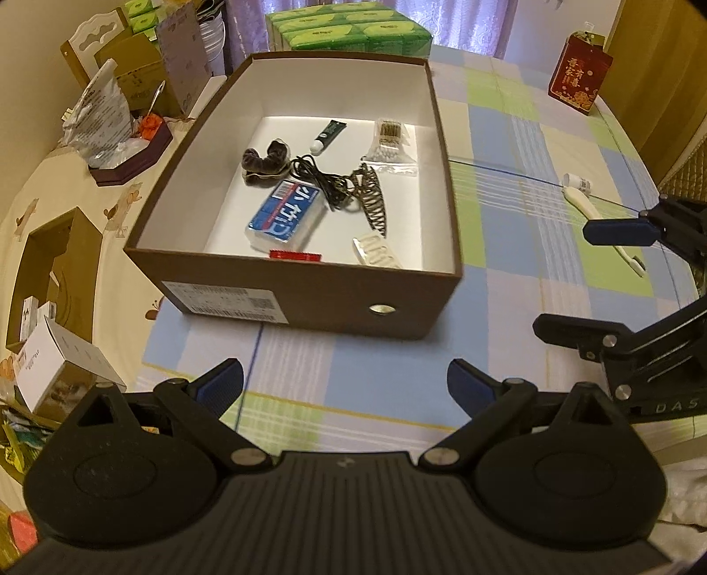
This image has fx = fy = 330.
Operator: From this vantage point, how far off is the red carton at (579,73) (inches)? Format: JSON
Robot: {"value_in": 18.3}
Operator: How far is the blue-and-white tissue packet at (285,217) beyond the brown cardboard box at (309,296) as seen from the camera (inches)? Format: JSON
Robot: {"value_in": 3.5}
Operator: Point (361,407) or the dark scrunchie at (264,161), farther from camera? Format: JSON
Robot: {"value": "dark scrunchie at (264,161)"}
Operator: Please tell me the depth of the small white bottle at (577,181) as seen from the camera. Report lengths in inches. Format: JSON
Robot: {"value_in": 15.5}
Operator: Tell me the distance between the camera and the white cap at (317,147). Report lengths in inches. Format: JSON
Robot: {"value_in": 16.4}
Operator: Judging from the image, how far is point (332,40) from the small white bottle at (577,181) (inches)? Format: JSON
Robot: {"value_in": 17.6}
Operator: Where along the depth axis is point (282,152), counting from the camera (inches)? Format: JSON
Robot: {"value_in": 14.9}
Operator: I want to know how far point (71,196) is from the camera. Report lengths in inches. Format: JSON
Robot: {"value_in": 31.6}
